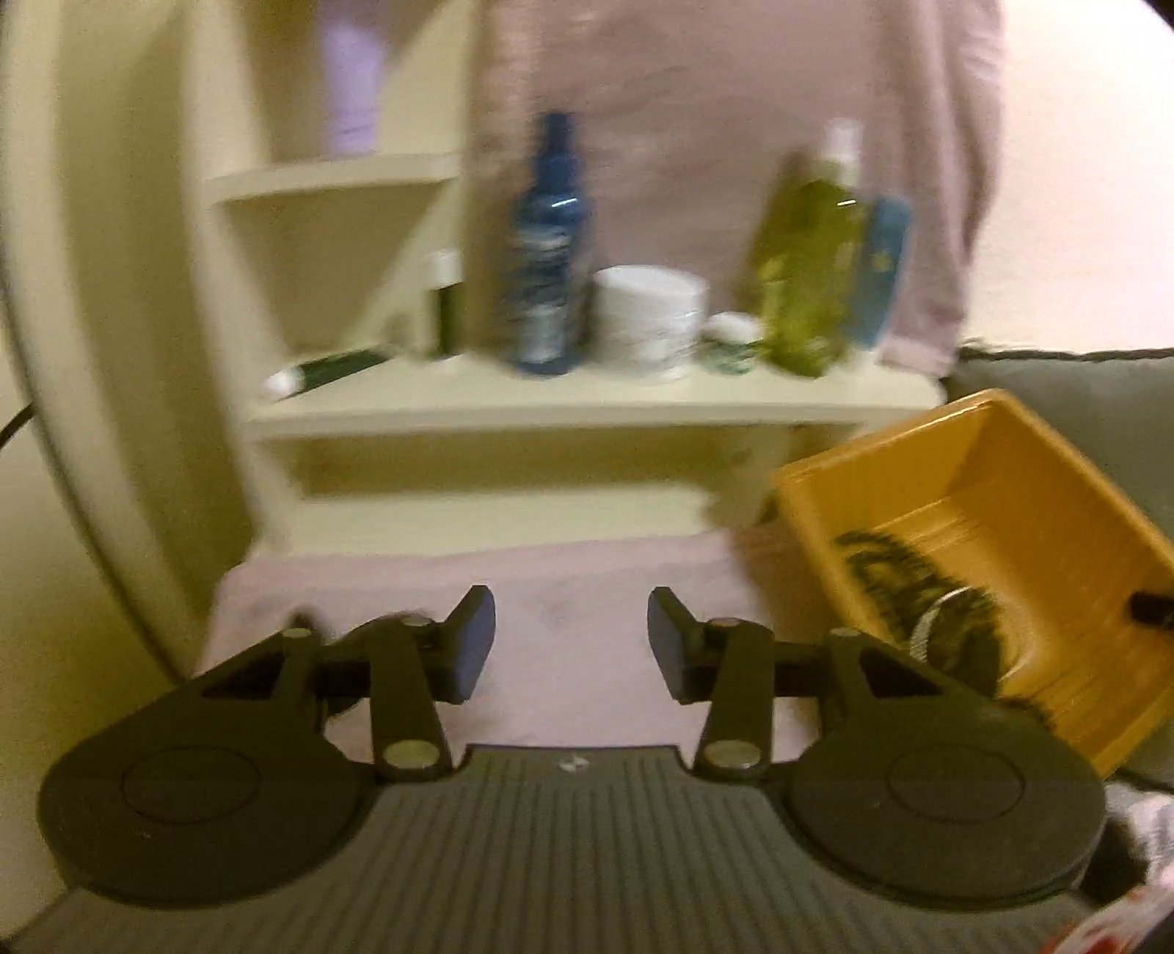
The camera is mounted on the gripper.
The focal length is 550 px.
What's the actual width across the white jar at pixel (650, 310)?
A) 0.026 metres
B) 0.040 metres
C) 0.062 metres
C
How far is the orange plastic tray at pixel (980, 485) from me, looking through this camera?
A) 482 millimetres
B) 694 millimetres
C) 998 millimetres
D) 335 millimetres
D
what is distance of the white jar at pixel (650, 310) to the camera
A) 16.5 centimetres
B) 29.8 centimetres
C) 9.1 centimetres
B
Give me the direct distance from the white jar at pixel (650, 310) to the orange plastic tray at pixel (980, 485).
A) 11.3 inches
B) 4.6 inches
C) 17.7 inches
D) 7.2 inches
A
